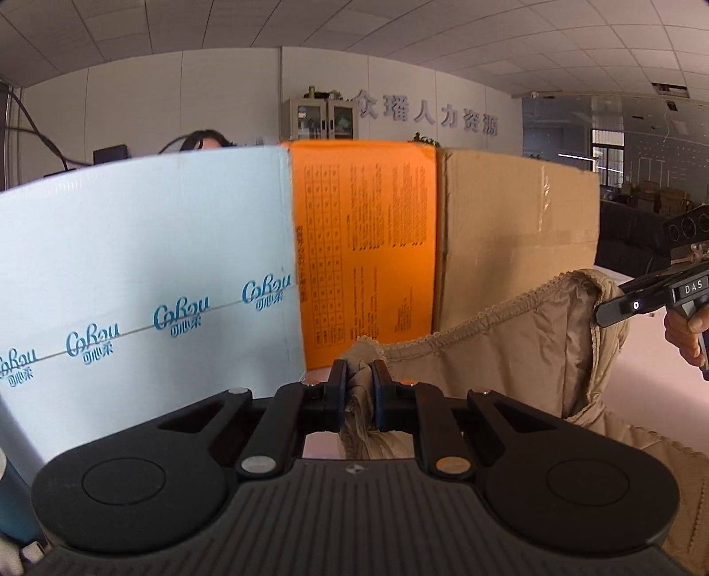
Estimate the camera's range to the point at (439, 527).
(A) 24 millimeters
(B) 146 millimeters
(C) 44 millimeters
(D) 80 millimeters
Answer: C
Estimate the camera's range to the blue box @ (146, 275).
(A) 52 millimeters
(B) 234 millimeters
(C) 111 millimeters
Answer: B
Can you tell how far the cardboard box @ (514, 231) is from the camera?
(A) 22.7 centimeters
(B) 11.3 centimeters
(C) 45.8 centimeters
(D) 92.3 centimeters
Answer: C
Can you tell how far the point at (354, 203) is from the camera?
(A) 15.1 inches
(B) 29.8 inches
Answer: A
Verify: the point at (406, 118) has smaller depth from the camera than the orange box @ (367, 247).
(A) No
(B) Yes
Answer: A
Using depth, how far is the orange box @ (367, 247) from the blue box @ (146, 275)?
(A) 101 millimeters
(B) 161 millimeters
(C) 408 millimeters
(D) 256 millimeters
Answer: D
